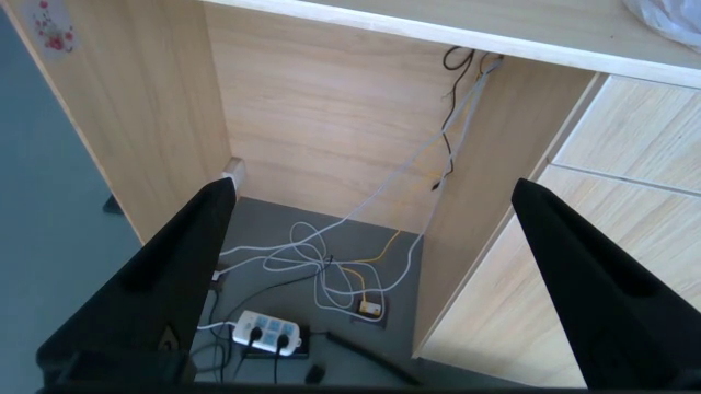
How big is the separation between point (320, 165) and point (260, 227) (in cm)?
33.8

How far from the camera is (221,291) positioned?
1209 mm

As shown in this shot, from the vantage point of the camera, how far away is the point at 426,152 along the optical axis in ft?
3.626

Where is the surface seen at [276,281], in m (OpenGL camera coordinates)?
(-0.249, -0.265, -1.236)

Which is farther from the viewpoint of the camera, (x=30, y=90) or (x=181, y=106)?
(x=30, y=90)

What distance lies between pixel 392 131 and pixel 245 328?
2.322 ft

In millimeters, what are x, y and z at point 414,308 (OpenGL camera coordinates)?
(208, -343, -1202)

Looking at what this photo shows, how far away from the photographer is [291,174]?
127.9 centimetres

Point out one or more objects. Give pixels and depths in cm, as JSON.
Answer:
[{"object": "power strip", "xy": [268, 327], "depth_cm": 105.6}]

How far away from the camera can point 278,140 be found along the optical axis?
3.847 feet

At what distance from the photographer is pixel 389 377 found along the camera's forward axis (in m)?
1.078

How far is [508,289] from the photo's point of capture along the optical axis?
0.717m

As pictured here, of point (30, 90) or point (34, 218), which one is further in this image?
point (30, 90)

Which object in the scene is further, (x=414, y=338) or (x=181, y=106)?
(x=414, y=338)

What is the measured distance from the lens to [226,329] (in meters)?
1.119

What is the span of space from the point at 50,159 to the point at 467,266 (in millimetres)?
1729

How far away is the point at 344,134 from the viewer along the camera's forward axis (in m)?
1.108

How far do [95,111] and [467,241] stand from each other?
0.755 m
